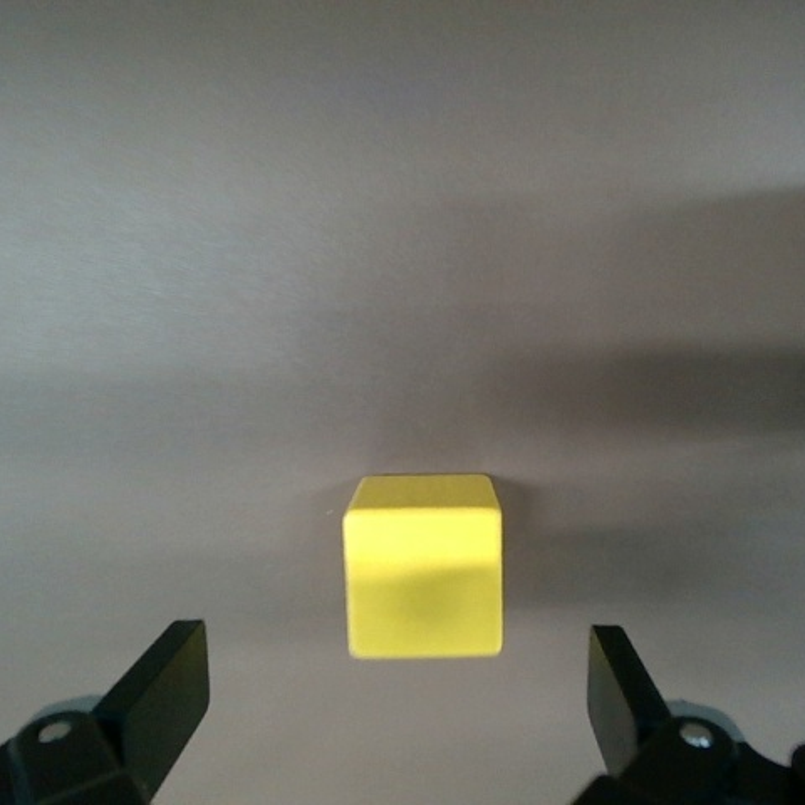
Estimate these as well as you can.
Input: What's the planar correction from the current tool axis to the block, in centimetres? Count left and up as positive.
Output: [-0.3, +0.5]
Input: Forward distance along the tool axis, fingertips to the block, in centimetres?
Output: 4.0
